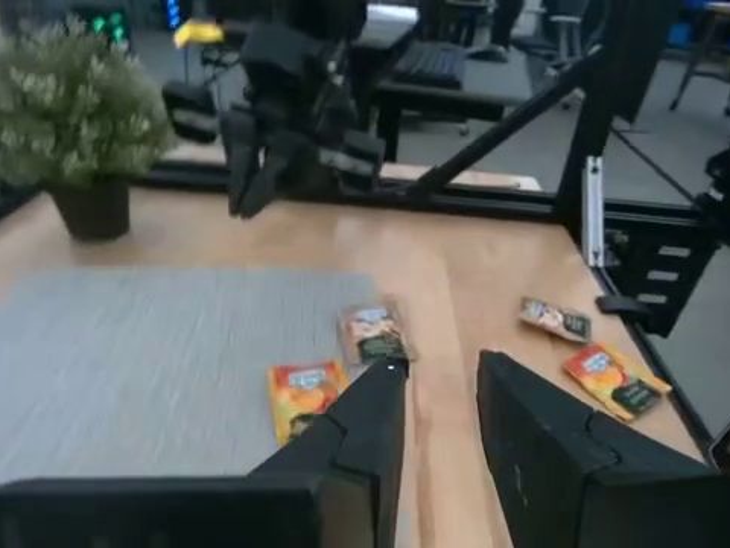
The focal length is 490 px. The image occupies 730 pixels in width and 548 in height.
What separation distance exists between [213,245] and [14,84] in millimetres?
238

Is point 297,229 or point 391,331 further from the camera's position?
point 297,229

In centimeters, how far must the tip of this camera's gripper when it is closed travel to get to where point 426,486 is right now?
27.0

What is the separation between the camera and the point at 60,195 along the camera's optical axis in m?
0.544

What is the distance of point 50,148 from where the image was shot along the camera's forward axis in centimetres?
47.4

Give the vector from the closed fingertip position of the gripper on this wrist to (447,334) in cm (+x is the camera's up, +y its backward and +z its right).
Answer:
(-4.0, -37.9, 6.7)

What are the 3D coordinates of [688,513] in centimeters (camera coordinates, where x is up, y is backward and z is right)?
(-2.0, -4.0, 2.7)

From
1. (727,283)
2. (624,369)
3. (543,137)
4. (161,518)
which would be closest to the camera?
(161,518)

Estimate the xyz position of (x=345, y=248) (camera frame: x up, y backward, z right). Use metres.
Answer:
(0.031, -0.612, -0.023)

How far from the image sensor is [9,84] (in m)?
0.467

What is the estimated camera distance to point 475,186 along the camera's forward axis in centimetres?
75.7

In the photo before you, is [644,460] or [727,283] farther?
[727,283]

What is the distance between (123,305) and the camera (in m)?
0.493

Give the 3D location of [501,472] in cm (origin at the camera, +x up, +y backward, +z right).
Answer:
(-3.6, -8.8, 2.5)

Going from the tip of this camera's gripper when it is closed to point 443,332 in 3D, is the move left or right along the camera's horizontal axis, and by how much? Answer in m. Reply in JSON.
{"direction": "right", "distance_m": 0.063}

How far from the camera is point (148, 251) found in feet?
1.891

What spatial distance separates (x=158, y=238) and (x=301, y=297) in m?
0.210

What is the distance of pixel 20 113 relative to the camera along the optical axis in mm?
471

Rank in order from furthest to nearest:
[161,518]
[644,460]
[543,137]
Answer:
[543,137]
[644,460]
[161,518]

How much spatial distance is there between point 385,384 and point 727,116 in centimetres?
565.3

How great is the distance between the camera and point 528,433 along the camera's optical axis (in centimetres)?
7.4

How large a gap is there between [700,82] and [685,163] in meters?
2.874

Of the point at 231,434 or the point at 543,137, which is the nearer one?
the point at 231,434

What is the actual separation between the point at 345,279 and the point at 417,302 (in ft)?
0.281

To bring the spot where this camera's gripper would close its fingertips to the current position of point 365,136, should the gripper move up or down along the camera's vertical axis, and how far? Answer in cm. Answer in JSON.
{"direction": "up", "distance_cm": 13.1}

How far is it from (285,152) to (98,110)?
233 mm

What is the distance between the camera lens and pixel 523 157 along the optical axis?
108.28 inches
